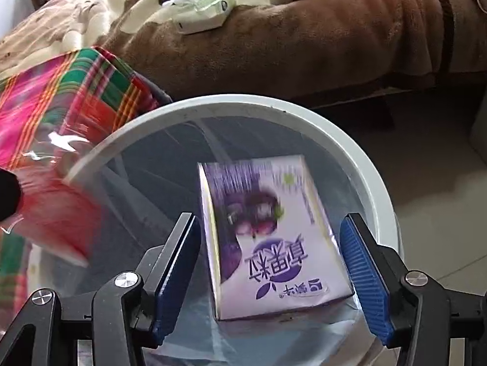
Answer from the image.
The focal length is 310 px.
the small packet seen at (275, 257) breadth ... 5 centimeters
the plaid cloth seen at (86, 90) vs the small packet seen at (275, 257) nearer ... the small packet
